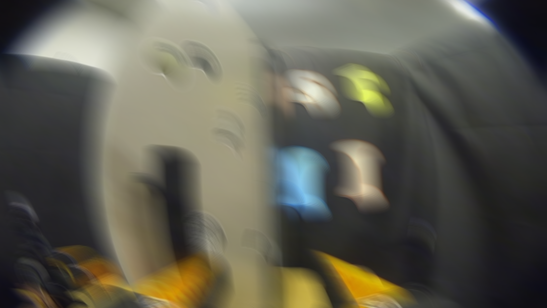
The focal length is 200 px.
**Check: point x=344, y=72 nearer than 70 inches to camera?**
yes

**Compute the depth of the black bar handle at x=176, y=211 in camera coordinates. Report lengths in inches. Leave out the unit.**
4.8

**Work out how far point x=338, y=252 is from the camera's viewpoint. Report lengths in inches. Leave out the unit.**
29.7

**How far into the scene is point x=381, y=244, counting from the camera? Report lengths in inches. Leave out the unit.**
27.9

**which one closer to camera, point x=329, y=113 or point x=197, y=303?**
point x=197, y=303

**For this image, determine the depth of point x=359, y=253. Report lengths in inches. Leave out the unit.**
28.8

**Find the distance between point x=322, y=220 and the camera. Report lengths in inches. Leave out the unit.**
31.2

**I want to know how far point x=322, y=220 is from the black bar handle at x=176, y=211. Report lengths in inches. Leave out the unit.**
30.8

